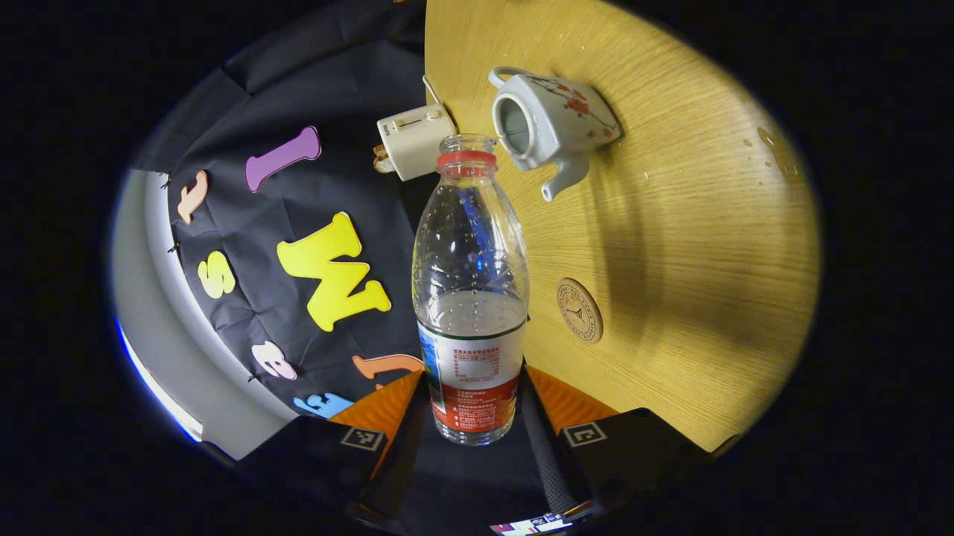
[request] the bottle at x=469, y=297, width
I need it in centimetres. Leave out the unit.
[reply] 5
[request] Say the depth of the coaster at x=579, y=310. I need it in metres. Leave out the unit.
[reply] 0.32
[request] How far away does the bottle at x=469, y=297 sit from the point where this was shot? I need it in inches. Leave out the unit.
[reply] 4
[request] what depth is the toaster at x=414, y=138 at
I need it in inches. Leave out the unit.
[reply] 15
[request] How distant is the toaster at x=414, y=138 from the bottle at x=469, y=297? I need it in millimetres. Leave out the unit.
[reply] 437
